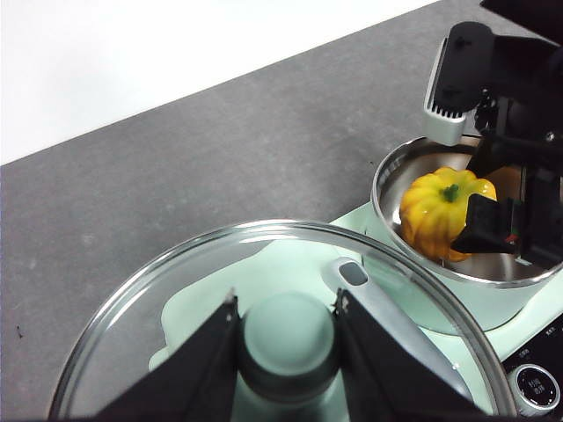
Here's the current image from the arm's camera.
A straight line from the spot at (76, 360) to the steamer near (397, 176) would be 28 cm long.
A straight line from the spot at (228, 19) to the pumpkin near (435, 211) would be 46 cm long.
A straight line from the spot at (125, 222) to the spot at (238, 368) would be 43 cm long.
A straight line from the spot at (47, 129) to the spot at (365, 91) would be 48 cm long.
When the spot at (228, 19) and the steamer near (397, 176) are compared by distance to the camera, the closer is the steamer near (397, 176).
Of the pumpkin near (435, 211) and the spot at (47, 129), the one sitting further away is the spot at (47, 129).
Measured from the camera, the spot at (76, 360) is 14 cm away.
